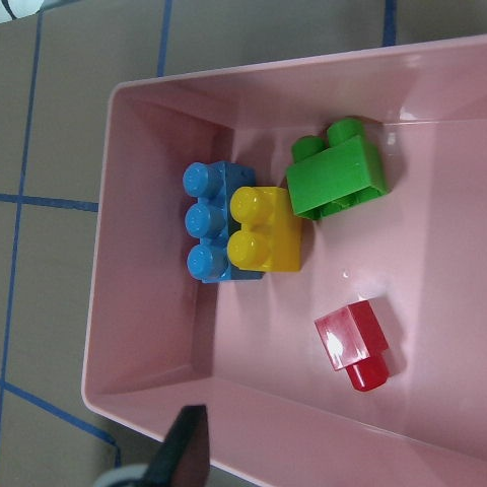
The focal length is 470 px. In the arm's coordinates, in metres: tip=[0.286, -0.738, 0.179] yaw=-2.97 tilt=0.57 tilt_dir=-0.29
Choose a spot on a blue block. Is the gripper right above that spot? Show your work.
Blue block: pixel (212, 183)
Going straight down, the gripper lands at: (468, 358)
Error right in the image ≈ -0.167 m
Error up in the image ≈ 0.130 m
Image right, in the arm's axes = (cos(yaw), sin(yaw)) = (cos(-2.97), sin(-2.97)) = (-0.985, -0.171)
Image up, in the arm's axes = (-sin(yaw), cos(yaw)) = (0.171, -0.985)
Move = error right × image right + error up × image up = -0.167 × (-0.985, -0.171) + 0.130 × (0.171, -0.985) = (0.187, -0.099) m
Target = tip + move = (0.286, -0.738) + (0.187, -0.099) = (0.473, -0.837) m
Distance to move = √(0.187² + (-0.099)²) = 0.212 m
Lined up (within 0.02 m)? 0.212 ≥ 0.02, so no
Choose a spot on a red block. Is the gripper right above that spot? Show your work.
Red block: pixel (354, 340)
Going straight down, the gripper lands at: (468, 358)
Error right in the image ≈ -0.067 m
Error up in the image ≈ 0.013 m
Image right, in the arm's axes = (cos(yaw), sin(yaw)) = (cos(-2.97), sin(-2.97)) = (-0.985, -0.171)
Image up, in the arm's axes = (-sin(yaw), cos(yaw)) = (0.171, -0.985)
Move = error right × image right + error up × image up = -0.067 × (-0.985, -0.171) + 0.013 × (0.171, -0.985) = (0.068, -0.001) m
Target = tip + move = (0.286, -0.738) + (0.068, -0.001) = (0.354, -0.739) m
Distance to move = √(0.068² + (-0.001)²) = 0.068 m
Lined up (within 0.02 m)? 0.068 ≥ 0.02, so no
